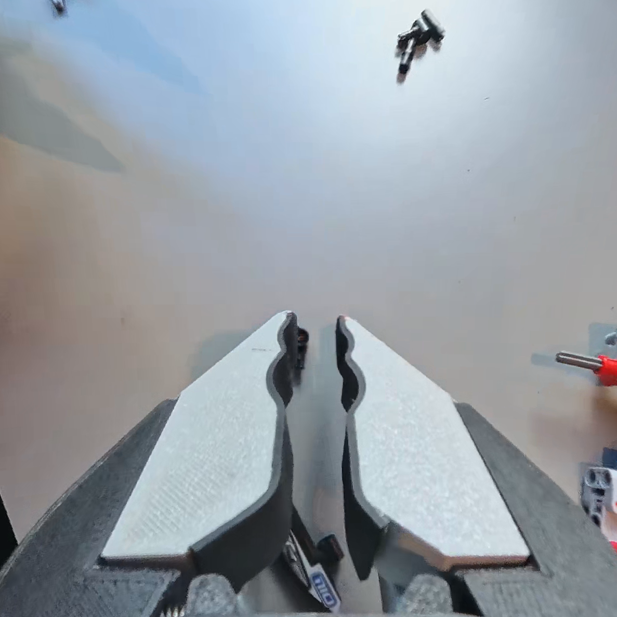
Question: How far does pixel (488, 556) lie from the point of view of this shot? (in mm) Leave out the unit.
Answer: 59

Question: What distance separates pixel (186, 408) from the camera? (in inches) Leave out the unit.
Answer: 3.6

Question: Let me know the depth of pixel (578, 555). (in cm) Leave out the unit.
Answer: 5.9

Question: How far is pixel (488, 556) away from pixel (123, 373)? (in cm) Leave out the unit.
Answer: 15.0

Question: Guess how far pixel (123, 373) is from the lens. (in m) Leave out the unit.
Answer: 0.168

